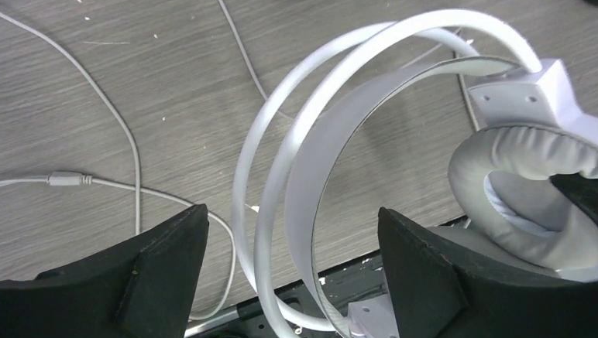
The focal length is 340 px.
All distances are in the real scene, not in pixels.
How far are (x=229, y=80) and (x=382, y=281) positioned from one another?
288 mm

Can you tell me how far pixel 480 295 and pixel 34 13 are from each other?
36.4 cm

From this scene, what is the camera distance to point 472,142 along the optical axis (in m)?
0.193

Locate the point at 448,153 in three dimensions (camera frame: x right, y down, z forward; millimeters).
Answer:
(167, -17, 375)

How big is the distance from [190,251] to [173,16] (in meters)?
0.248

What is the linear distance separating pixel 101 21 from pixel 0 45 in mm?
84

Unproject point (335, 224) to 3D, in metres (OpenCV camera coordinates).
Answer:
(0.041, 0.062, 0.373)

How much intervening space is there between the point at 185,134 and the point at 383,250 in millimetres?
244

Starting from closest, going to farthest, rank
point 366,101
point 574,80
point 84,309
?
point 84,309, point 366,101, point 574,80

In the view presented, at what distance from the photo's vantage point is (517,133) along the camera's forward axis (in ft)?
0.564

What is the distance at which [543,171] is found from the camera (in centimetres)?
16.6

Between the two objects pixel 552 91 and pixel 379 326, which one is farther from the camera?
pixel 379 326

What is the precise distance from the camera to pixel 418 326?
9.6 cm

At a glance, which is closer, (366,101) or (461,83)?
(366,101)

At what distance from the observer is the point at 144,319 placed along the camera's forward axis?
8.5 centimetres

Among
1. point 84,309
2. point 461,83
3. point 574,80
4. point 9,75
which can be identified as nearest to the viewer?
point 84,309

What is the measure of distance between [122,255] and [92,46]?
0.275 metres

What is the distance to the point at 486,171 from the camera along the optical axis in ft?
0.627

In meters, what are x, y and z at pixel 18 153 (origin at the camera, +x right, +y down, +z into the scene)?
(-0.254, -0.014, 0.298)

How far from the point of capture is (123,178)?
320mm

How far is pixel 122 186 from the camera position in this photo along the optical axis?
32.0 centimetres

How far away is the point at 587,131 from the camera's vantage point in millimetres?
160

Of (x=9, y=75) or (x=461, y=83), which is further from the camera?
(x=461, y=83)
